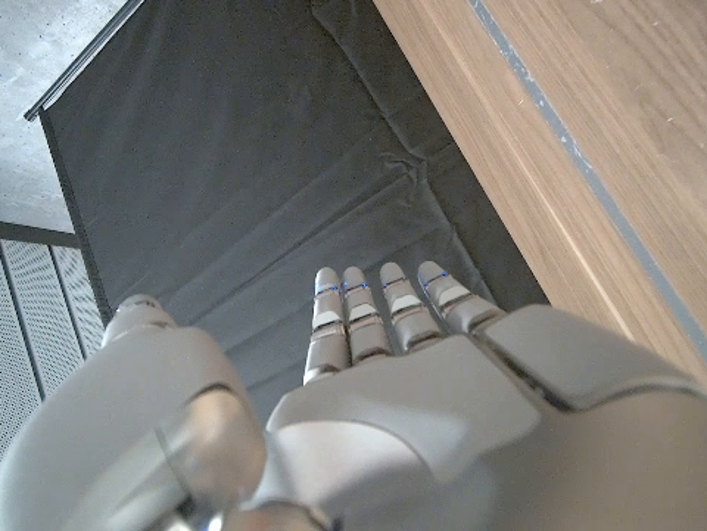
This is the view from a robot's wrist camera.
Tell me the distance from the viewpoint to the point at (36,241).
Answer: 1314 millimetres
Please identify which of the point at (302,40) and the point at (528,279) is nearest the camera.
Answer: The point at (528,279)
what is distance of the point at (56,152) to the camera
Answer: 833 millimetres
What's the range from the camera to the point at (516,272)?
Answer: 555 millimetres
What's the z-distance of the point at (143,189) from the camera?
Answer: 752 millimetres
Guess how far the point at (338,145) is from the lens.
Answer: 644 millimetres
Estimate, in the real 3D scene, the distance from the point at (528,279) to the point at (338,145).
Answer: 400 millimetres
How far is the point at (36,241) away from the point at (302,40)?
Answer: 1460 millimetres
